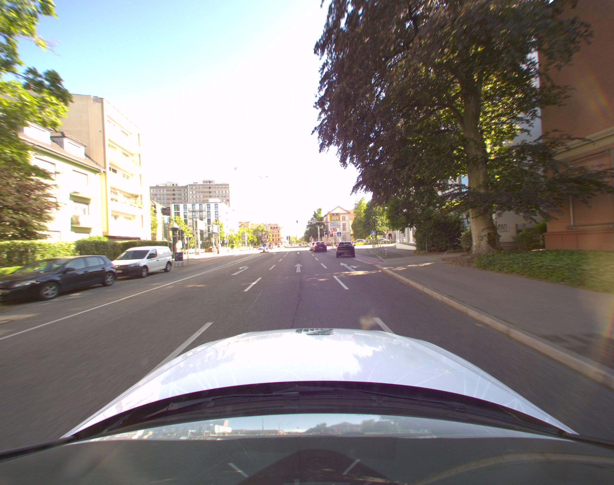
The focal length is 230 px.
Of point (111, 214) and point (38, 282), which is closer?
point (38, 282)

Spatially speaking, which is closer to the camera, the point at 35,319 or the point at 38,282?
the point at 35,319

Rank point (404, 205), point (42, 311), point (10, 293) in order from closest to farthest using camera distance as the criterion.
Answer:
point (42, 311), point (10, 293), point (404, 205)

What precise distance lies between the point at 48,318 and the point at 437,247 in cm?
2097

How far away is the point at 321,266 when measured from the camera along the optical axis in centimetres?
1442

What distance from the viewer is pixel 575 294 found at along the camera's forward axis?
510 cm

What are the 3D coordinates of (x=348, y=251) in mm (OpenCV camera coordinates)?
(3369, 931, 20821)

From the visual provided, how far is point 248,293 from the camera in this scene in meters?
7.09

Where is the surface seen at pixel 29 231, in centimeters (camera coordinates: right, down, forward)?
(-1680, -59, 1370)

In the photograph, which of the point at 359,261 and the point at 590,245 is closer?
the point at 590,245

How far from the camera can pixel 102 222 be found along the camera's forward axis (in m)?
25.1

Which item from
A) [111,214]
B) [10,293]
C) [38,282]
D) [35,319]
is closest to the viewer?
[35,319]

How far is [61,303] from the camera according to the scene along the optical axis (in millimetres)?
7615

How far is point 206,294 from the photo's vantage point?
7.21 metres

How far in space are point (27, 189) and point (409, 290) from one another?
20296 millimetres

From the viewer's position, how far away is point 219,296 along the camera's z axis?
6.89 m

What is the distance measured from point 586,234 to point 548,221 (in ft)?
4.51

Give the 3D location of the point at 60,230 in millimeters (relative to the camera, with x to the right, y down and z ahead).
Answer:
(-22561, -931, 20655)

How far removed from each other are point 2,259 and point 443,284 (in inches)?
817

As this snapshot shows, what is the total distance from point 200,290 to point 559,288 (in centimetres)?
1019

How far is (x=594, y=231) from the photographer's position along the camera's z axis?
9.20 meters

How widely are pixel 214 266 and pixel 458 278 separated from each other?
1620 cm

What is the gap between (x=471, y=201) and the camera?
10.3m
